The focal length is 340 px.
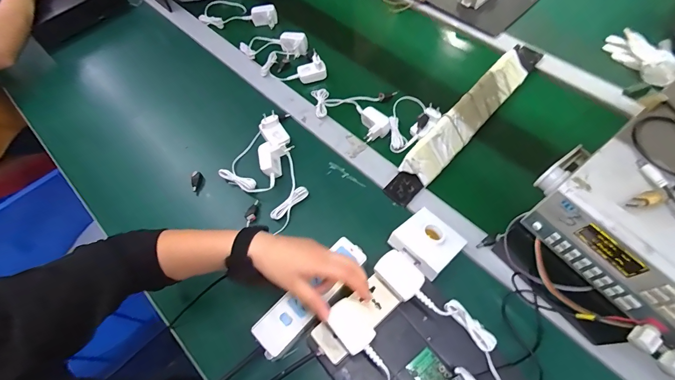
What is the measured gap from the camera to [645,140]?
0.382m

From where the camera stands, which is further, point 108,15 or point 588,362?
point 108,15

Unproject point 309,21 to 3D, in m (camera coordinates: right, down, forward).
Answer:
(-0.084, -0.508, 1.022)

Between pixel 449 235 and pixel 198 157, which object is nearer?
pixel 449 235

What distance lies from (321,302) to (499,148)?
0.444 m

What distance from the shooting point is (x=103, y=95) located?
934 millimetres

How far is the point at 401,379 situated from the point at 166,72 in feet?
3.109

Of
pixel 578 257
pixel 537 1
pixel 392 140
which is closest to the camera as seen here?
pixel 578 257

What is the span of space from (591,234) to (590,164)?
76mm

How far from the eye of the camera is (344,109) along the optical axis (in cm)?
68.4

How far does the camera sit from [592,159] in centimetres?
37.4

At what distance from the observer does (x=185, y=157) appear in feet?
3.547

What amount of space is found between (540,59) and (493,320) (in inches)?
22.45

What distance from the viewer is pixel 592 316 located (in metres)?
0.381

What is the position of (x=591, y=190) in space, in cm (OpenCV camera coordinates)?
(26.7, 0.0, 35.6)

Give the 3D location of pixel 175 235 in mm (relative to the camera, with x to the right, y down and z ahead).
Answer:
(-208, 58, 434)

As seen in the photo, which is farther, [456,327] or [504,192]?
[504,192]

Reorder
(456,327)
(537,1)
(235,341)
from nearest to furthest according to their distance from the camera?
1. (456,327)
2. (235,341)
3. (537,1)

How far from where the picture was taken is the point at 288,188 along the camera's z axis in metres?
0.606

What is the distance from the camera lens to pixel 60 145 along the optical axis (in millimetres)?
948

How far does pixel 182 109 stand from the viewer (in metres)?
1.016

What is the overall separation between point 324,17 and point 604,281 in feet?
3.107

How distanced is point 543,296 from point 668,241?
0.629ft
